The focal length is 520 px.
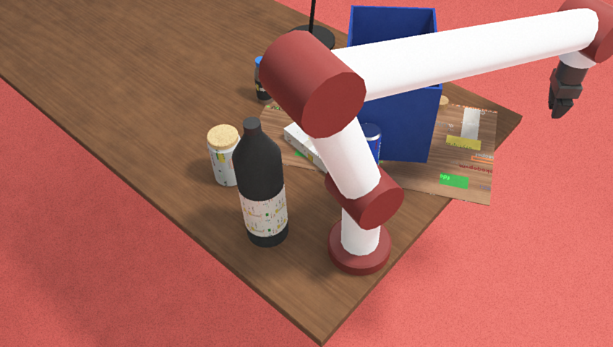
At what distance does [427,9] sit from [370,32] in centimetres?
14.7

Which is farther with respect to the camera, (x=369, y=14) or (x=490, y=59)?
(x=369, y=14)

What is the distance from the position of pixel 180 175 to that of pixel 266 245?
0.29 metres

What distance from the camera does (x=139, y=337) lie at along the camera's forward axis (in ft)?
6.07

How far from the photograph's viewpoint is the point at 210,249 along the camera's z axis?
3.498ft

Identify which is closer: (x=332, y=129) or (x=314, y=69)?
(x=314, y=69)

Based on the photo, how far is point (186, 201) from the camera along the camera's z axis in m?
1.15

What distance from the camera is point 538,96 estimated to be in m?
2.63

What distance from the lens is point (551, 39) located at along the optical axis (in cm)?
86.6

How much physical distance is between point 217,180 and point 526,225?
1467mm

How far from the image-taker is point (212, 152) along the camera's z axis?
1096mm

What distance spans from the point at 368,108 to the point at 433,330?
106.3cm

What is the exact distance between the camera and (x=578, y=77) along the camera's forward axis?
41.24 inches

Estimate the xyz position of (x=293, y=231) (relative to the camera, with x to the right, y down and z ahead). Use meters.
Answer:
(-0.028, 0.123, 1.088)

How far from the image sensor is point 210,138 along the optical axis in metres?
1.09

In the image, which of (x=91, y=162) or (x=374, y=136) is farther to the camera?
(x=91, y=162)

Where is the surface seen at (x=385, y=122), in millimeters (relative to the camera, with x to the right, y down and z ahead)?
(172, -111, 1119)
